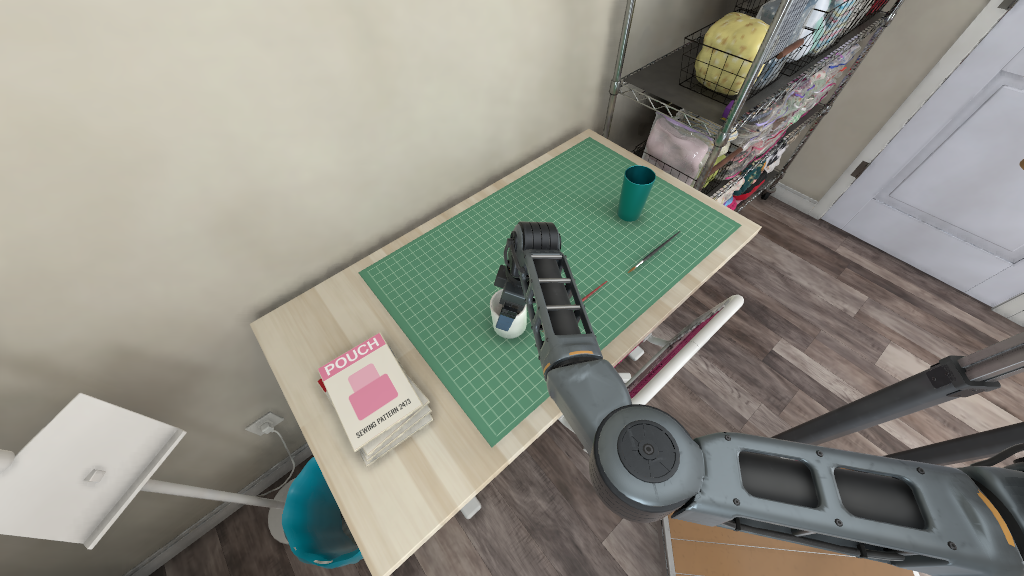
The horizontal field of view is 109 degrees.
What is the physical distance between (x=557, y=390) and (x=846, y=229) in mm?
2501

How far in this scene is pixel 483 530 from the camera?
1.351 meters

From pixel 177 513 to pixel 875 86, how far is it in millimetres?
3259

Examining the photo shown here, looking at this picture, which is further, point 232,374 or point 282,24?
point 232,374

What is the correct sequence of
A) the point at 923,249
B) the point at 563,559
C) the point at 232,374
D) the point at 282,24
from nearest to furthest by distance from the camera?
the point at 282,24 < the point at 232,374 < the point at 563,559 < the point at 923,249

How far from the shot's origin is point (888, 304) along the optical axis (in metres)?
1.822

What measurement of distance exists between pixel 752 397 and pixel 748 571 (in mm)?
674

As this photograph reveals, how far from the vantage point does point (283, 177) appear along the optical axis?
0.781m

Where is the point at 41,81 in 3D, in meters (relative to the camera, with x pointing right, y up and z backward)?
(-0.639, 0.280, -0.500)

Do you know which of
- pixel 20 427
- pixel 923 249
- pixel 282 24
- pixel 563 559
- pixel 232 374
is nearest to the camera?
pixel 282 24

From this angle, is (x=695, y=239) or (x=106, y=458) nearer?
(x=106, y=458)

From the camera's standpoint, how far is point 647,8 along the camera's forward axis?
1.187m

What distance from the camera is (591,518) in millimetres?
1360

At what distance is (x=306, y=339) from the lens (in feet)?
2.896

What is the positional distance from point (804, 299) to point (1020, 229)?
0.813m

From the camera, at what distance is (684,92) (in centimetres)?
118.5

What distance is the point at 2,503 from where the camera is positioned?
1.983 ft

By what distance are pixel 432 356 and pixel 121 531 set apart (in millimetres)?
1183

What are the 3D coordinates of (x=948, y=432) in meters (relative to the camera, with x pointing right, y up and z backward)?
(1.757, -0.582, -1.482)

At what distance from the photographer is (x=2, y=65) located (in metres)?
0.472

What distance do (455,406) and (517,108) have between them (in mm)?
853

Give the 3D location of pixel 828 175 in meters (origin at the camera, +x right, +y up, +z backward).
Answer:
(1.722, 0.612, -2.002)

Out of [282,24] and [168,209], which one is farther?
[168,209]
